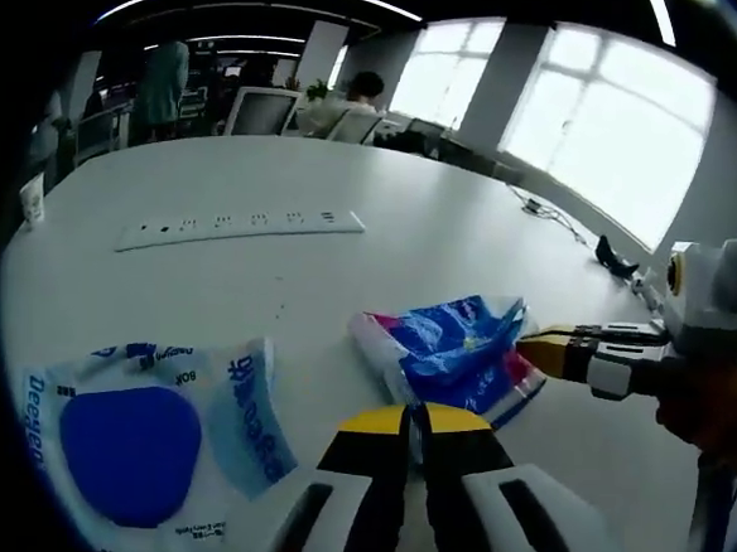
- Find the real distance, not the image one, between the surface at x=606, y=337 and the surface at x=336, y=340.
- The distance is about 20.0 cm.
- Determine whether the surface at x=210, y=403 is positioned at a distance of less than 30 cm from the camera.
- yes
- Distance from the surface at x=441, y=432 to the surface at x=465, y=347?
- Best guess: 8.9 cm.
